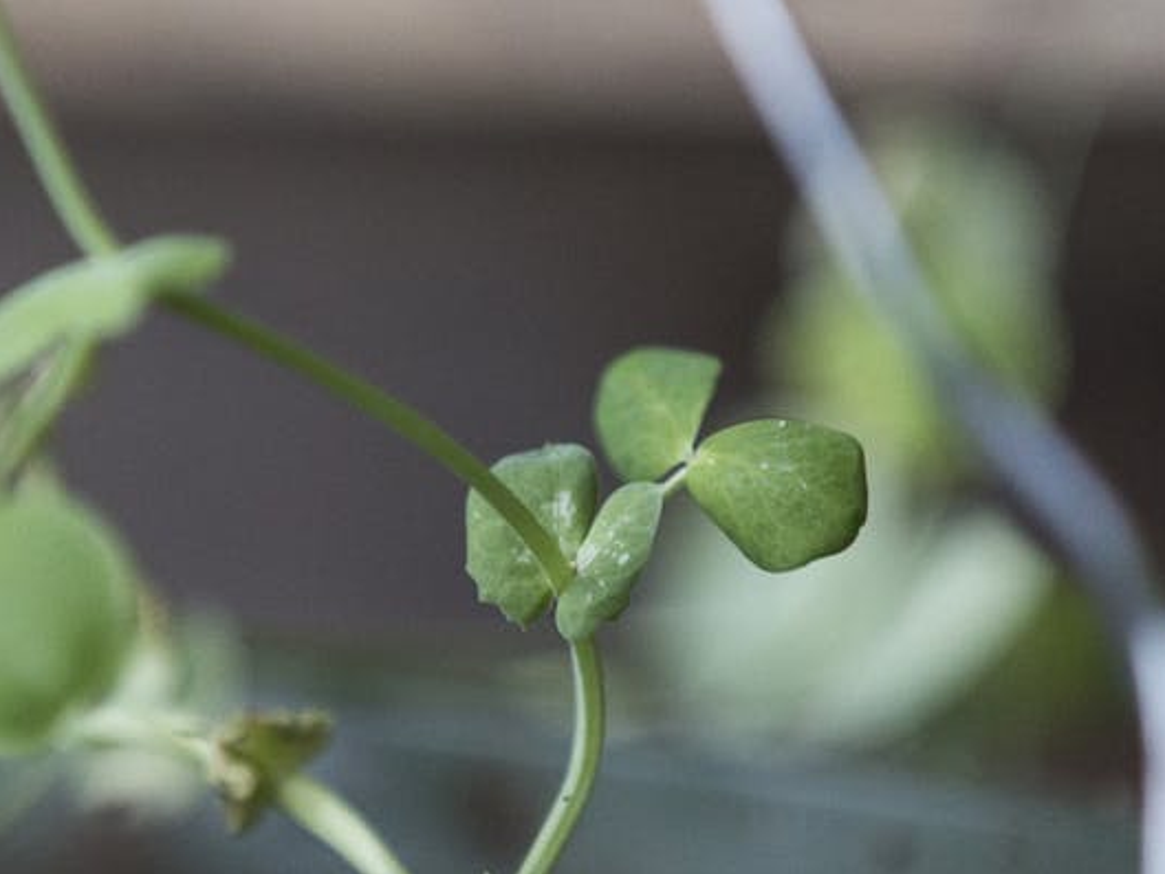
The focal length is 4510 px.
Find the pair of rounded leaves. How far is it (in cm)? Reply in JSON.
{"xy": [650, 461], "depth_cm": 36.4}
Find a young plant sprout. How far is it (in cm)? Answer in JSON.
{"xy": [25, 359], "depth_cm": 34.4}
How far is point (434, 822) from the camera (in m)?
0.481
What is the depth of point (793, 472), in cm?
34.7
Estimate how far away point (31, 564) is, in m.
0.323
